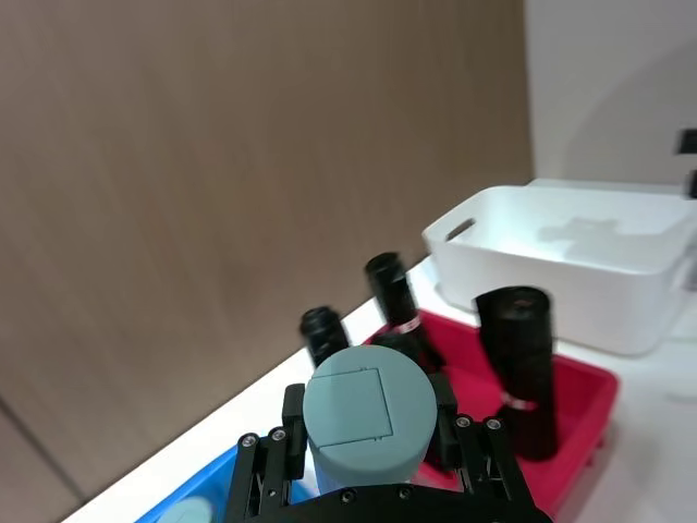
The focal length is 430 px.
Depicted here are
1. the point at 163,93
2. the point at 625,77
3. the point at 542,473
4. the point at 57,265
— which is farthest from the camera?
the point at 625,77

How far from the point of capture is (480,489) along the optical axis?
5.47 inches

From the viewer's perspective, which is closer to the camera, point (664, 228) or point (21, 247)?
point (21, 247)

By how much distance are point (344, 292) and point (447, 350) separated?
215 mm

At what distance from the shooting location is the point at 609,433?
410 mm

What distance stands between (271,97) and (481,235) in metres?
0.393

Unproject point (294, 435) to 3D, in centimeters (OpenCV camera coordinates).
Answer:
(-2.1, 6.6, 15.8)

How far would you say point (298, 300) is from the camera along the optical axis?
0.619 meters

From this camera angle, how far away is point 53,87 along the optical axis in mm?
390

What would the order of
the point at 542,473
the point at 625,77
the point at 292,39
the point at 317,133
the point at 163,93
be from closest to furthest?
the point at 542,473 < the point at 163,93 < the point at 292,39 < the point at 317,133 < the point at 625,77

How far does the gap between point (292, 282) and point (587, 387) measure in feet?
1.239

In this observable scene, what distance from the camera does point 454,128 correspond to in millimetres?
770

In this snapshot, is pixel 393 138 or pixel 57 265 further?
pixel 393 138

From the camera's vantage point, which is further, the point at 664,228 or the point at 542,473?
the point at 664,228

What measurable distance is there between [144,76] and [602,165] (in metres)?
0.850

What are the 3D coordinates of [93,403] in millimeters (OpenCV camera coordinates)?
(-279, 160, 460)

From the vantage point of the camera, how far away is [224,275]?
21.07 inches

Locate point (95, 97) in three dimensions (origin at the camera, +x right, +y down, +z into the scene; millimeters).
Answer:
(-247, -153, 412)

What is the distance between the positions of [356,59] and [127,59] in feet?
0.998

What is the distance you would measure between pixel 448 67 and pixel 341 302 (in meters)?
0.438

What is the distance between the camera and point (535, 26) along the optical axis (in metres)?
0.844

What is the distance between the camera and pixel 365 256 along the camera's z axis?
2.256ft

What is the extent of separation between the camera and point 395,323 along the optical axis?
1.503ft
